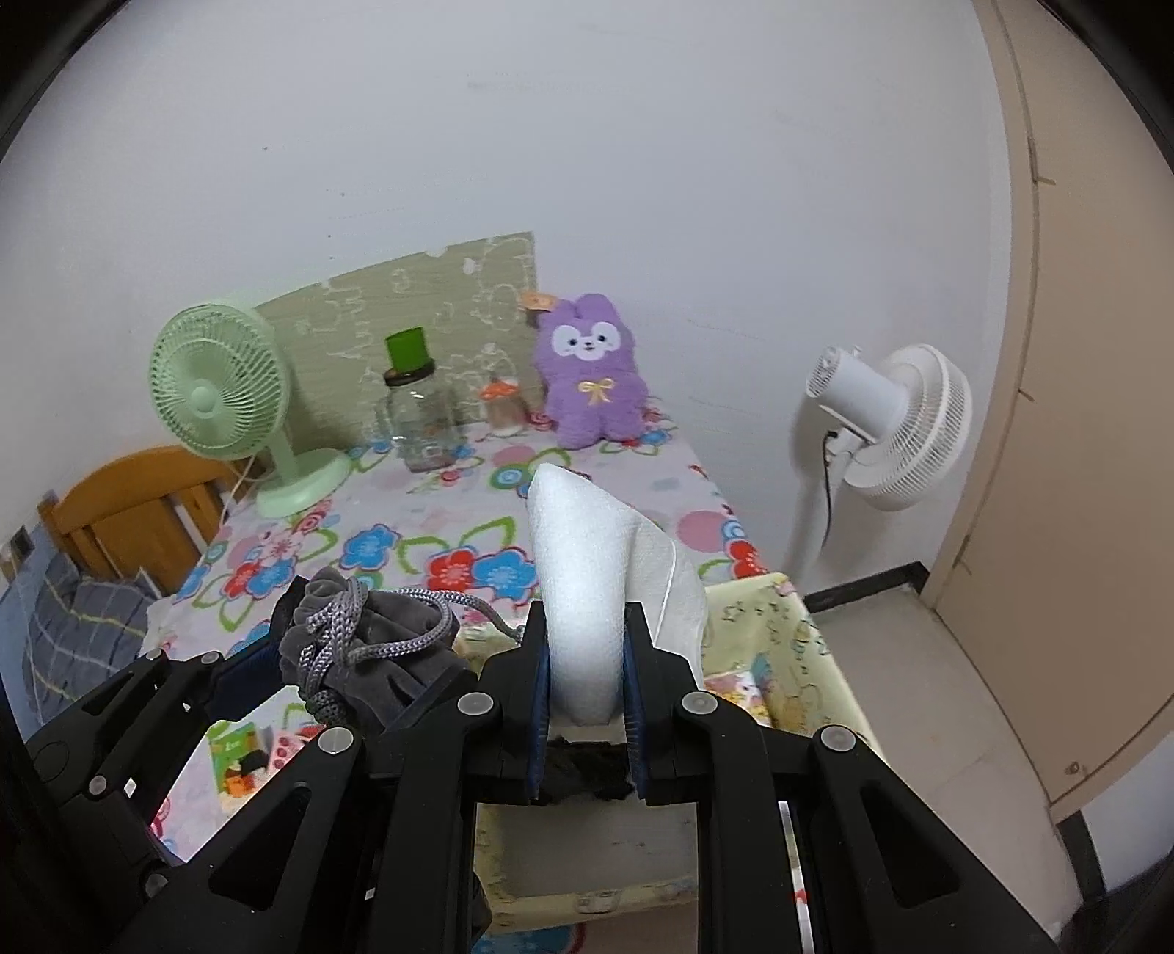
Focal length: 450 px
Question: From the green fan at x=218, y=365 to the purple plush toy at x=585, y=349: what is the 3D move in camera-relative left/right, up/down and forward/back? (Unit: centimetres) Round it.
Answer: right: 42 cm; up: 4 cm; forward: 19 cm

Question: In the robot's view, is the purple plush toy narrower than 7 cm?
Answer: no

